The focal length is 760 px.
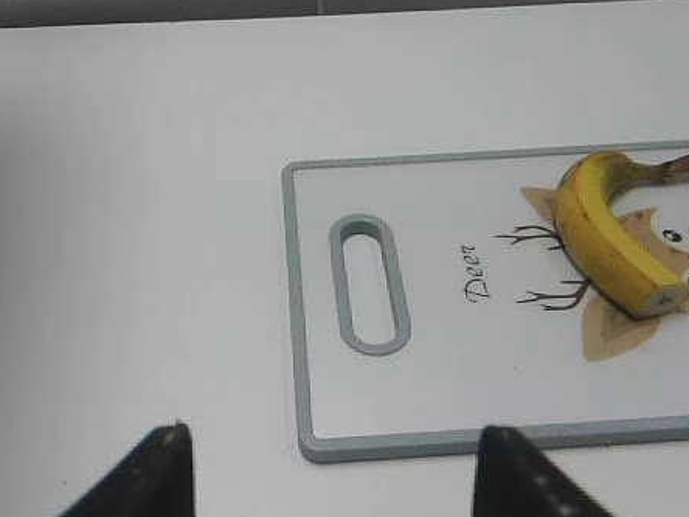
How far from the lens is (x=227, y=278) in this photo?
18.54 inches

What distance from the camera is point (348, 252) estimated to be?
1.589ft

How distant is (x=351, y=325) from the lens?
44.1 cm

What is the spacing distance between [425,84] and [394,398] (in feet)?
0.99

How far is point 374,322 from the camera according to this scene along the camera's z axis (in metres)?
0.45

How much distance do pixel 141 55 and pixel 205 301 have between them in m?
0.29

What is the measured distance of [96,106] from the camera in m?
0.59

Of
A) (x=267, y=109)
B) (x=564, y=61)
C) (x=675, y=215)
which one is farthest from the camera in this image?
(x=564, y=61)

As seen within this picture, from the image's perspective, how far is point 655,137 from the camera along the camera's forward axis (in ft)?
1.87

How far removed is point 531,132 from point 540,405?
0.24 meters

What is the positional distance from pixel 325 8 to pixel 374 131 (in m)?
0.22

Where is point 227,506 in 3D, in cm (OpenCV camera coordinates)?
(-5.7, 12.2, 36.9)

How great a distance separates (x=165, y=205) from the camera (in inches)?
20.37

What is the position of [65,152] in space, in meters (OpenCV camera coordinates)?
(-0.204, -0.077, 0.555)

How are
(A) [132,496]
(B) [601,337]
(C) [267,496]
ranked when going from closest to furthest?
(A) [132,496] → (C) [267,496] → (B) [601,337]

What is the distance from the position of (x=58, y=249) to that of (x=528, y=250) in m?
0.30

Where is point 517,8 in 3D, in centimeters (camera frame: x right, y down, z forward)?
(15.4, -22.3, 69.7)

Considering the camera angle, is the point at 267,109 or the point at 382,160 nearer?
the point at 382,160

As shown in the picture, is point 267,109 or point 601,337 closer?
point 601,337

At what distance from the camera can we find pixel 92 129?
574 mm

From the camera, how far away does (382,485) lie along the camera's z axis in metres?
0.38

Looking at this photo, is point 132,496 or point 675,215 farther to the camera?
point 675,215

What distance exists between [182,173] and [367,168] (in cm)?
13.1
